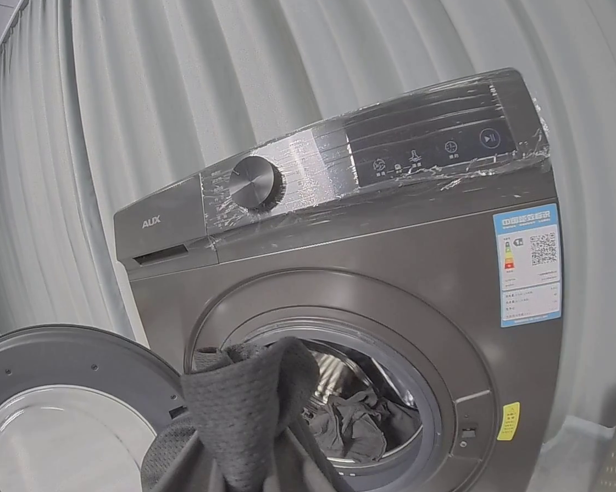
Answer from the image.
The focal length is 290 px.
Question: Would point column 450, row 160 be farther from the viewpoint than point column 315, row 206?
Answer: Nope

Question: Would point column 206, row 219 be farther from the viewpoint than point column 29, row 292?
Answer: Nope

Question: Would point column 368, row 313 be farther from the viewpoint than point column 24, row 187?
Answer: Nope

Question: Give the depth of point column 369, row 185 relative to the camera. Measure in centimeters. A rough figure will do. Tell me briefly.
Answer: Point column 369, row 185 lies at roughly 28 cm from the camera.

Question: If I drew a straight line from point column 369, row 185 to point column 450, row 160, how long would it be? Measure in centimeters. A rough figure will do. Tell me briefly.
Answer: Straight-line distance, point column 369, row 185 to point column 450, row 160: 8 cm.

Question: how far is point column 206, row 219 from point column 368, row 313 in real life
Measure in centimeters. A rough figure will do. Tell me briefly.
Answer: Point column 368, row 313 and point column 206, row 219 sit about 23 cm from each other.

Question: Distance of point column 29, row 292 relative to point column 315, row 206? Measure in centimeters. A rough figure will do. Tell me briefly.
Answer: Point column 315, row 206 and point column 29, row 292 are 241 cm apart.

